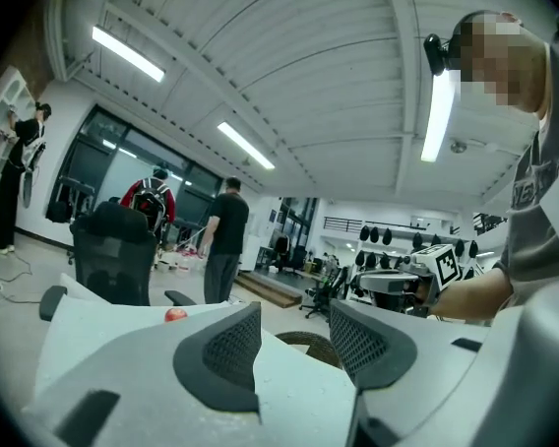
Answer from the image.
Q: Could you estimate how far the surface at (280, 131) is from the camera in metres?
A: 2.25
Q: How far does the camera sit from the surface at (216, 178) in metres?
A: 4.02
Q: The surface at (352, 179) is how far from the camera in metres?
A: 2.98
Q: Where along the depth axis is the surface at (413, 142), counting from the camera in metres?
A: 1.46
